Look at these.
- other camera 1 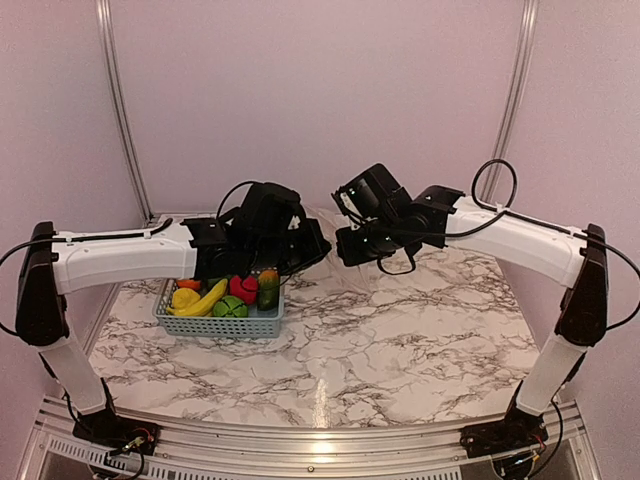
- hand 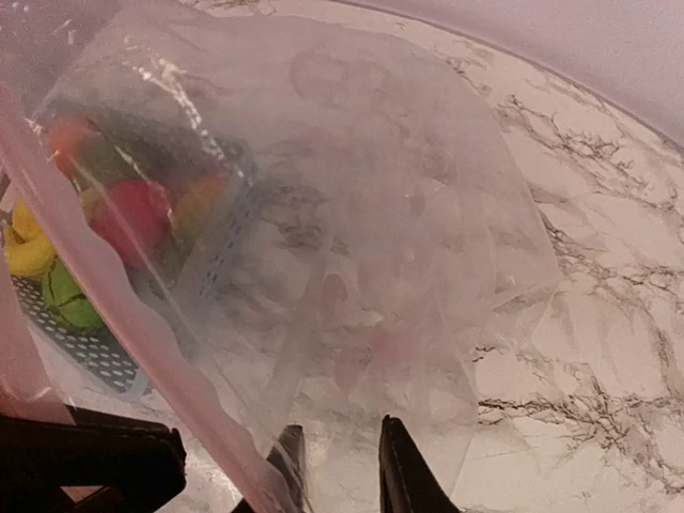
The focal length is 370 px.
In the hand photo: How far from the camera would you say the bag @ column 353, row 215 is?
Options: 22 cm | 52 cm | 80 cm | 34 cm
34 cm
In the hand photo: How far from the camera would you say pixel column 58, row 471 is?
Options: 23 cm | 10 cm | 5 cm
5 cm
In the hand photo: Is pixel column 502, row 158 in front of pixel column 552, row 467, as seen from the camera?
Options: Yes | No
No
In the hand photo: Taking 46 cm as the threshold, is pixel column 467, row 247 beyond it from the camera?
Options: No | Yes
No
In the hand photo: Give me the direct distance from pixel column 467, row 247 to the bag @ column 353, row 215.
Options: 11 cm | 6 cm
11 cm
